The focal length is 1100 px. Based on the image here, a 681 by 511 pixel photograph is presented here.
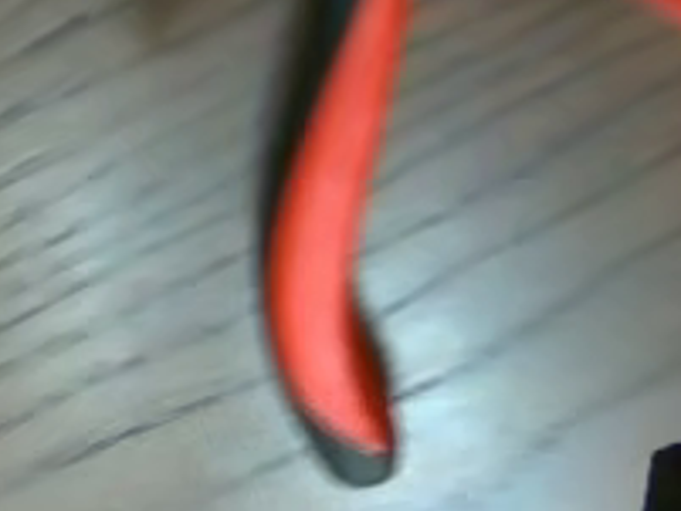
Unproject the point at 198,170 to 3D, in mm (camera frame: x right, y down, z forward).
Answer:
(-18, -11, 134)

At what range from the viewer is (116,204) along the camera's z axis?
13.6 cm

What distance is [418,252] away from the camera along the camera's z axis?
140mm

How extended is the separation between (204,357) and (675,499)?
7.2 centimetres

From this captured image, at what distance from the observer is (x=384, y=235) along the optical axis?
0.139m

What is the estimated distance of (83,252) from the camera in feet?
0.458

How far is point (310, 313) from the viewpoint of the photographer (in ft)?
0.429

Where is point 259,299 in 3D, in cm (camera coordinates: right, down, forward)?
(-1.1, 0.5, 14.4)

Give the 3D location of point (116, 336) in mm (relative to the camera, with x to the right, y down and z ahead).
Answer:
(-30, 10, 147)

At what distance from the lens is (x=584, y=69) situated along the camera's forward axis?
0.419 ft

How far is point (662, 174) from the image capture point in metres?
0.135

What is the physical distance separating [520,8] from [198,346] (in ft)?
0.201

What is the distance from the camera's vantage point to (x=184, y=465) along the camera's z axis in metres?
0.158

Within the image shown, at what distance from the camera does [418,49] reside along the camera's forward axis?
12.6cm
